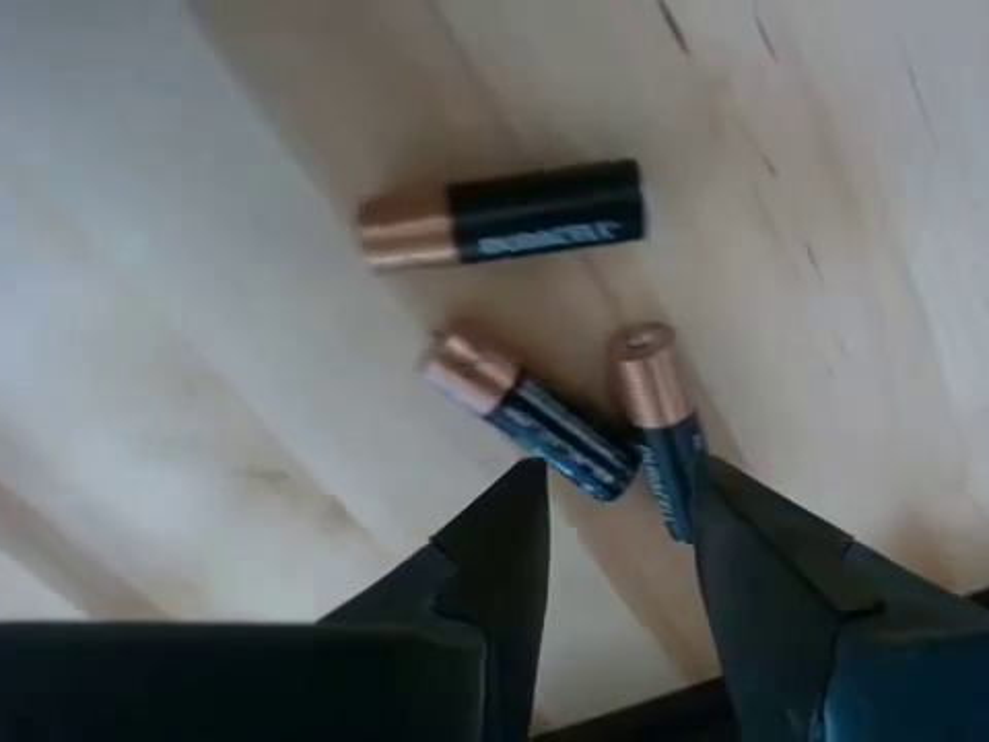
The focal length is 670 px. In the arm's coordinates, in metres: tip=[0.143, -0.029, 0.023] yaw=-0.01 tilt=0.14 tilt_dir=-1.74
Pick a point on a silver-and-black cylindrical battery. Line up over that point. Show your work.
Silver-and-black cylindrical battery: at (472, 372)
Going straight down, the gripper lands at: (605, 392)
Gap right in the picture ≈ -0.026 m
Gap up in the picture ≈ 0.010 m
Picture right, in the arm's axes = (cos(yaw), sin(yaw)) = (cos(-0.01), sin(-0.01)) = (1.000, -0.010)
Picture up, in the arm's axes = (-sin(yaw), cos(yaw)) = (0.010, 1.000)
Move = gap right × picture right + gap up × picture up = -0.026 × (1.000, -0.010) + 0.010 × (0.010, 1.000) = (-0.026, 0.010) m
Target = tip + move = (0.143, -0.029) + (-0.026, 0.010) = (0.117, -0.019) m
Length of the move = √((-0.026)² + 0.010²) = 0.028 m
Lined up to begin with (within 0.02 m)? 0.028 ≥ 0.02, so no
